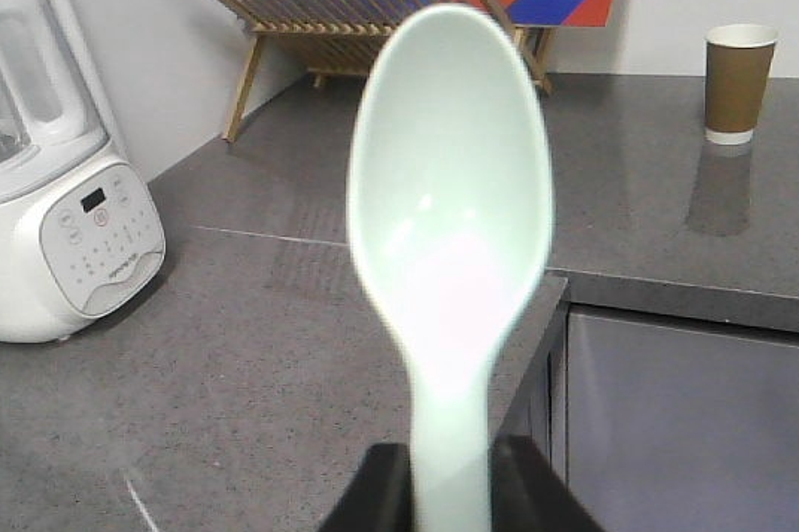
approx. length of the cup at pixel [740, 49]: 15 cm
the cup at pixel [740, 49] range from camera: 90 cm
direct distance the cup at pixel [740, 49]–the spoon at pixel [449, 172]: 85 cm
